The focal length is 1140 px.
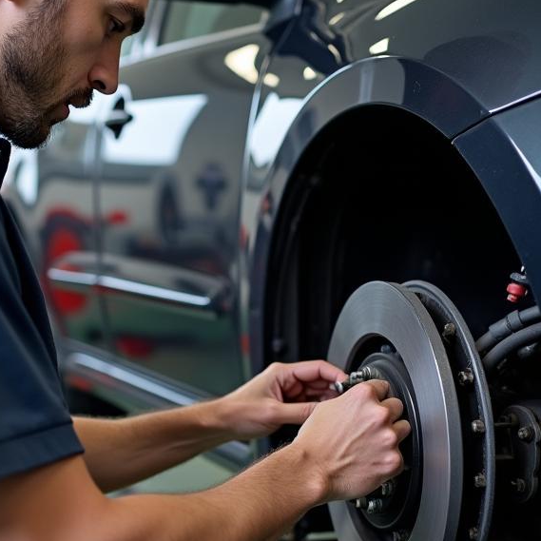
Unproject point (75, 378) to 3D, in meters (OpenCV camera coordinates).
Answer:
(-0.45, 0.25, 2.63)

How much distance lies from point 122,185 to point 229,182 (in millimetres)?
517

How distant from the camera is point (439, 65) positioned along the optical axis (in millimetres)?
1058

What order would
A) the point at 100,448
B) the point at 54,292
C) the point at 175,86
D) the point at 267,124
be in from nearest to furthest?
the point at 100,448 < the point at 267,124 < the point at 175,86 < the point at 54,292

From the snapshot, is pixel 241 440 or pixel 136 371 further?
pixel 136 371

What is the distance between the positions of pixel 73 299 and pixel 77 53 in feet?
5.16

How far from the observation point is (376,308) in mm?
1187

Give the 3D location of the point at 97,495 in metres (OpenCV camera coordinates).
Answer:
(-0.12, 0.15, 0.78)

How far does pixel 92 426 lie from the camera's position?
130cm

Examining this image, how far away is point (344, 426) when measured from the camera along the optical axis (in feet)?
3.38

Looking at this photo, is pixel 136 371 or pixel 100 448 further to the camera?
pixel 136 371

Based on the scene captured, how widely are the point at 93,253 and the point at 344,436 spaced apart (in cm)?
139

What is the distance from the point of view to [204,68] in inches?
72.0

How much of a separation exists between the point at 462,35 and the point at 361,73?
189 millimetres

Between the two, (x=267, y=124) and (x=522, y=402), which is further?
(x=267, y=124)

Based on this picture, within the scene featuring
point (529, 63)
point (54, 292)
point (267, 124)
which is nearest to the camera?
point (529, 63)

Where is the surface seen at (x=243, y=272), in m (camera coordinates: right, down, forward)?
(-0.04, 0.00, 1.57)

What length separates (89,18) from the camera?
3.17ft

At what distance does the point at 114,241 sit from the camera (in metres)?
2.20

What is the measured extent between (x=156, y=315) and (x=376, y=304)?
899 millimetres

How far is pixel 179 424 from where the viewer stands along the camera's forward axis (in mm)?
1340

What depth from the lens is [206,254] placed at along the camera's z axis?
1.76 m

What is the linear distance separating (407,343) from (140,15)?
1.31 ft
